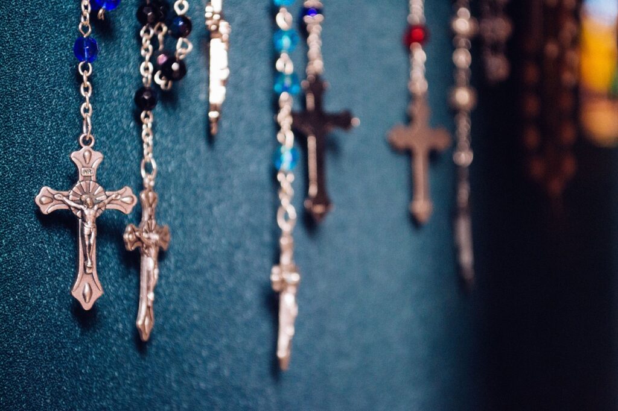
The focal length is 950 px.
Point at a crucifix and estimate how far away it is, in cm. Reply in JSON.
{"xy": [86, 215], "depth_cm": 23.8}
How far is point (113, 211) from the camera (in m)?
0.25
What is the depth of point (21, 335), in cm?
23.5
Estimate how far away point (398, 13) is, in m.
0.31
